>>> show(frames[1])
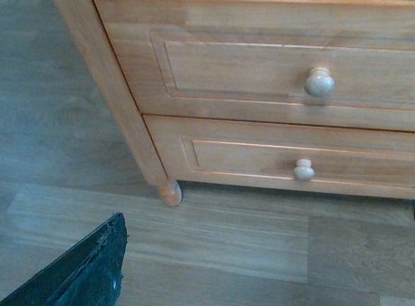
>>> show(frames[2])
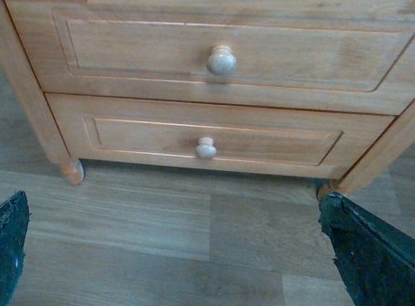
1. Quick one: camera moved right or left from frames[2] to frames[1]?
left
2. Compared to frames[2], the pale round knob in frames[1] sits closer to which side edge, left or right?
right
